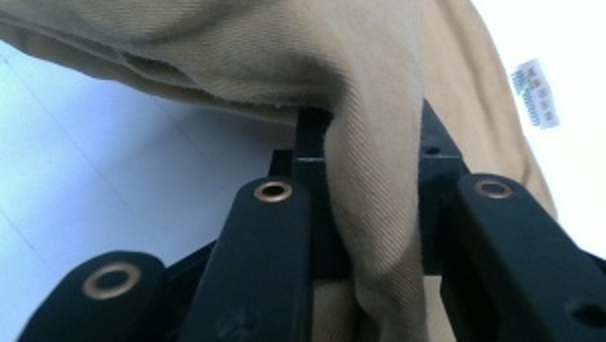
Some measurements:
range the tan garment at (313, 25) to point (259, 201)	0.033m.
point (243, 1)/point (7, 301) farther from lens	Point (7, 301).
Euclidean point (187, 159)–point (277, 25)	0.095m.
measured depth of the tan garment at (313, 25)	0.076m.
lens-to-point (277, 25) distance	0.076m.
